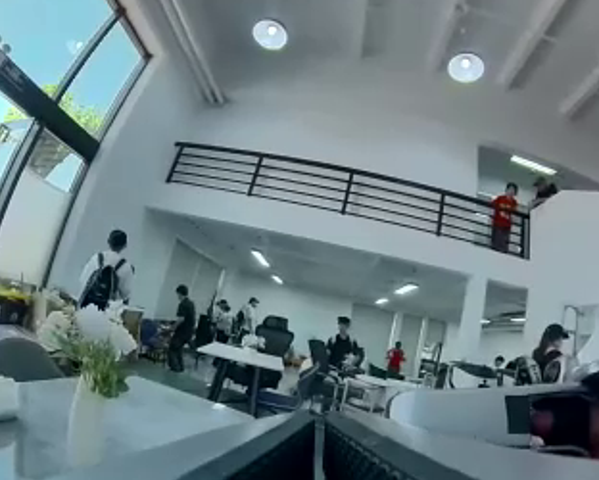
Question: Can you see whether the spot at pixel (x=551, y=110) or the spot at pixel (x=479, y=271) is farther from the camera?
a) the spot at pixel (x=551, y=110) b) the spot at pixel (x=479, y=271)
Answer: a)

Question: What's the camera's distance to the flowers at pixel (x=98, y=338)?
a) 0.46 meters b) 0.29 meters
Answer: a)

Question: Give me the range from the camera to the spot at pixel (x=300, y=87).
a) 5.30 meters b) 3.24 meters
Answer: a)

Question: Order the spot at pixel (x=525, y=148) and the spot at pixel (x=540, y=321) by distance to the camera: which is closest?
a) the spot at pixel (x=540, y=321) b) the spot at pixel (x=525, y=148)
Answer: a)

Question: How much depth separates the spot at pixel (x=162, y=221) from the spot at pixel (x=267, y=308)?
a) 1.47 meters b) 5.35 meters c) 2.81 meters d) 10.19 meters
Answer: a)

